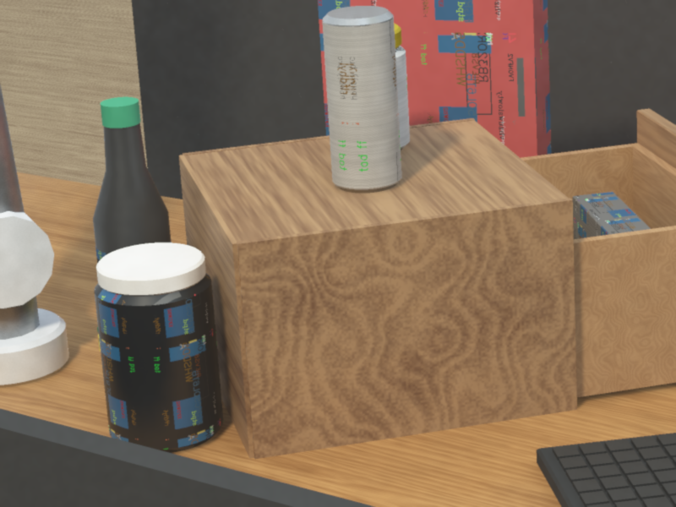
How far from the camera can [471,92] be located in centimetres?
171.9

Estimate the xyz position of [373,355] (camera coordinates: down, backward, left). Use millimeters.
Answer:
(74, -1450, -26)

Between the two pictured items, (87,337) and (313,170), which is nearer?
(313,170)

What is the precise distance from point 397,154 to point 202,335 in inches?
7.98

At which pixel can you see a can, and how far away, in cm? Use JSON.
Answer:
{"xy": [362, 98], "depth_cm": 146.8}

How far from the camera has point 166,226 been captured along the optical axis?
1.568 metres

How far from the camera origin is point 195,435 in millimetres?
1470

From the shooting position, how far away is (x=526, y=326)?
1.472 metres

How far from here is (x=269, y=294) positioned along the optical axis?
1.417 m

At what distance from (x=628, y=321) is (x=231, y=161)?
34.4 centimetres

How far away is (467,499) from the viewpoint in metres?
1.370

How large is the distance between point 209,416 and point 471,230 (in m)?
0.240

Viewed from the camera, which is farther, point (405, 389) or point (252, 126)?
point (252, 126)

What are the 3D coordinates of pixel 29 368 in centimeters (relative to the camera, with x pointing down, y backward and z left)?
(9.4, -161.2, 25.0)

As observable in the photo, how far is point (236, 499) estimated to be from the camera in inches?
40.16

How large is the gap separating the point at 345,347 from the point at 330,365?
1.7 cm

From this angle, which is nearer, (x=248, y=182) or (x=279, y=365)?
(x=279, y=365)

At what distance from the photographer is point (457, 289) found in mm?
1449
